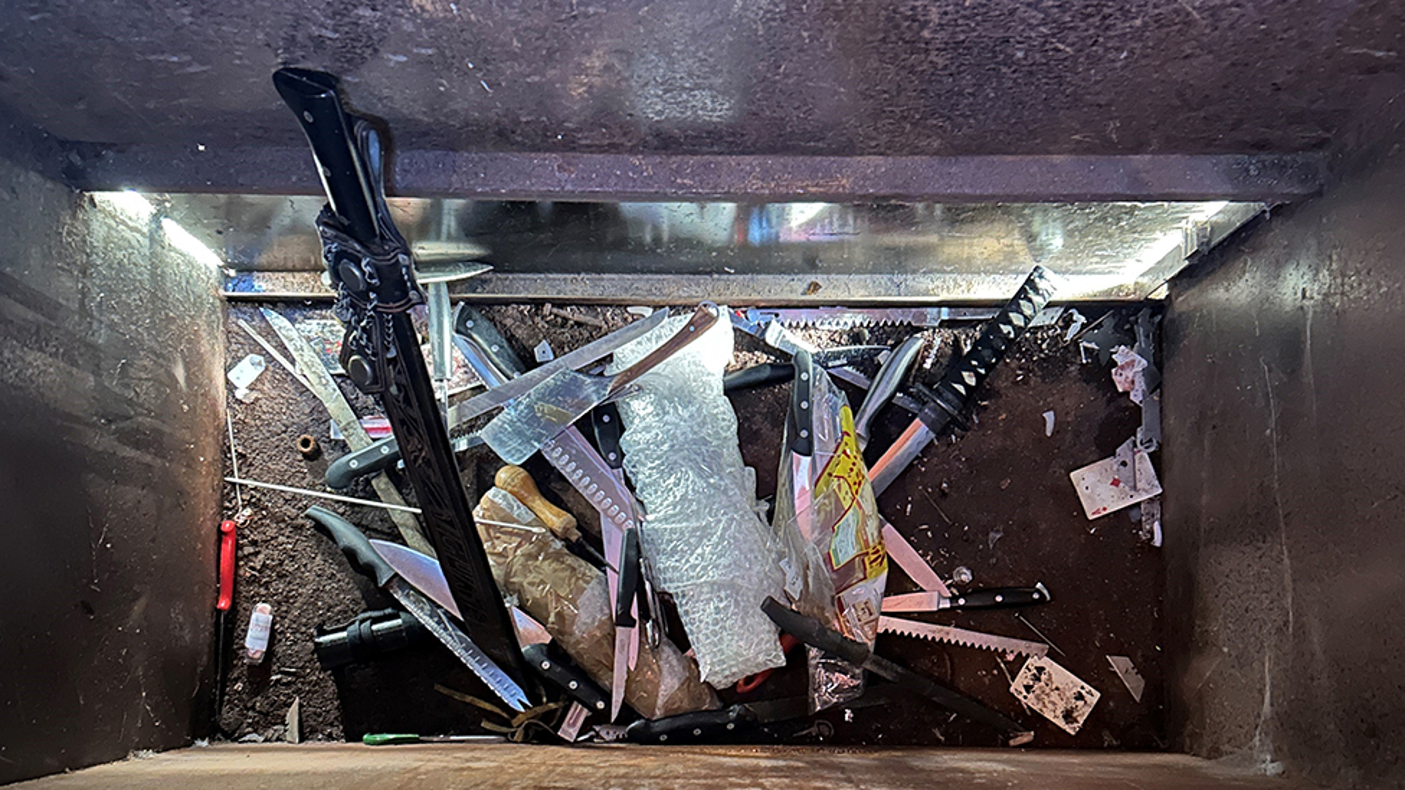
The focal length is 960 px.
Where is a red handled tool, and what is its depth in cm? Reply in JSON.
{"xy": [223, 610], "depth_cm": 109.0}
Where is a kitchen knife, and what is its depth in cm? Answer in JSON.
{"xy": [888, 668], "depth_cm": 106.9}
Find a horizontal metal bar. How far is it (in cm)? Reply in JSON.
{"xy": [726, 180], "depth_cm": 77.3}
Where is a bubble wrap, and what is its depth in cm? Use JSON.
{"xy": [700, 502], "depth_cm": 106.8}
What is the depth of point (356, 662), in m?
1.102
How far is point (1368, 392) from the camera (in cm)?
75.0
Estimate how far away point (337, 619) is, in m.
1.117
